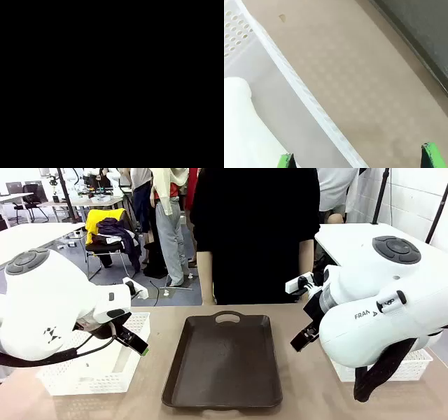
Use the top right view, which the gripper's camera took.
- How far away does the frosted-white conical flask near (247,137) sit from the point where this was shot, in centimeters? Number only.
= 21.5
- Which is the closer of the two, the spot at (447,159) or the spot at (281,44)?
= spot at (447,159)
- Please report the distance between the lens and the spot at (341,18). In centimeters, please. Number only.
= 26.6
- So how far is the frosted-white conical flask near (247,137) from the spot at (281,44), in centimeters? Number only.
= 12.0
